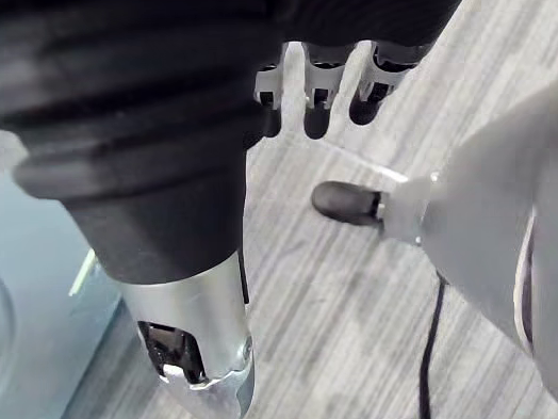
* **the spot at (384, 358) range from camera:** 537 mm
* **the spot at (279, 300) range from camera:** 574 mm
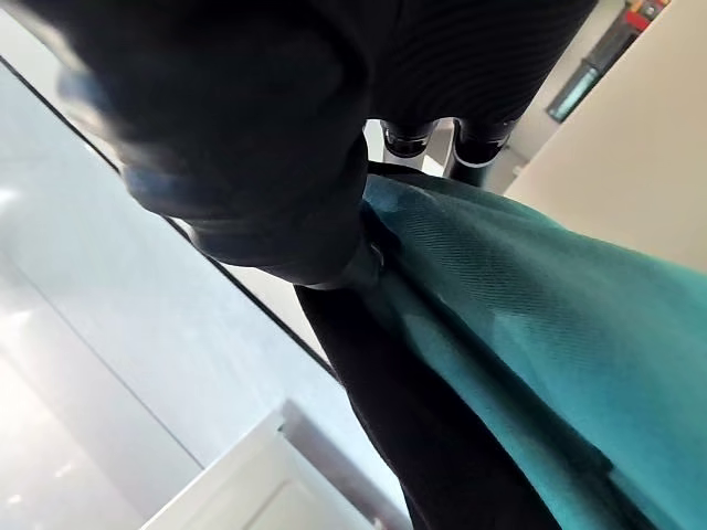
* **the spot at (283, 156) range from camera:** 52 mm
* **the spot at (398, 67) range from camera:** 65 mm
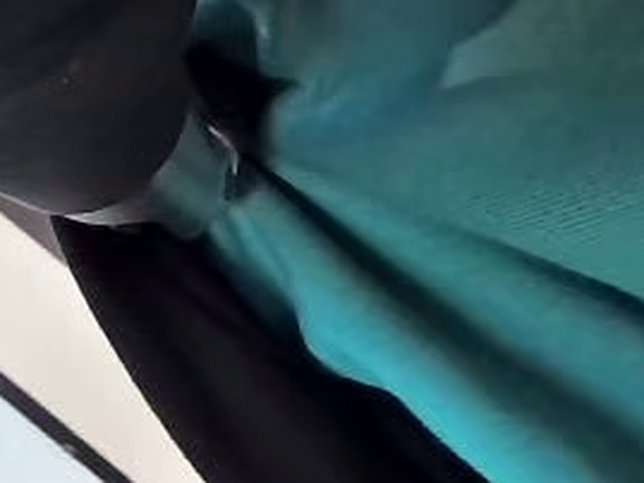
* **the spot at (341, 87) range from camera:** 89 mm
* **the spot at (630, 221) range from camera:** 81 mm
